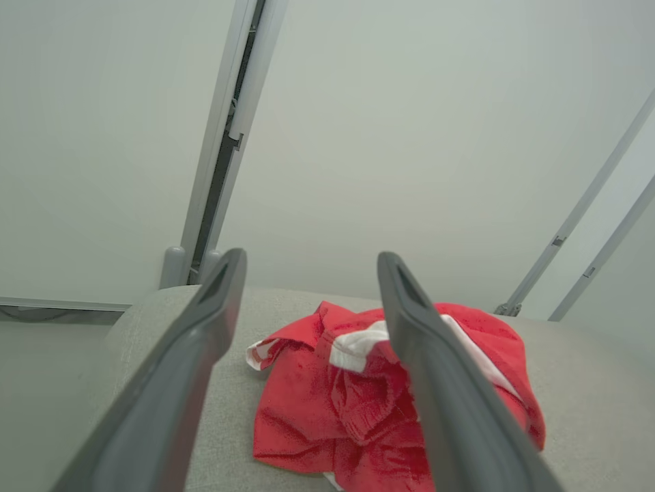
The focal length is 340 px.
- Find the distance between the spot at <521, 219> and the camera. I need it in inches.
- 40.9 inches.
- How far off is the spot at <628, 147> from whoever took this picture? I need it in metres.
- 1.016 metres.
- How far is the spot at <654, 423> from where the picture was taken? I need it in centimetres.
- 47.9 centimetres.
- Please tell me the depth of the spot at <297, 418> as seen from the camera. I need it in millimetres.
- 238 millimetres.
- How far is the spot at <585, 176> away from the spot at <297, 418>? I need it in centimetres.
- 120.0 centimetres.
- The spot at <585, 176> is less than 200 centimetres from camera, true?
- Yep.
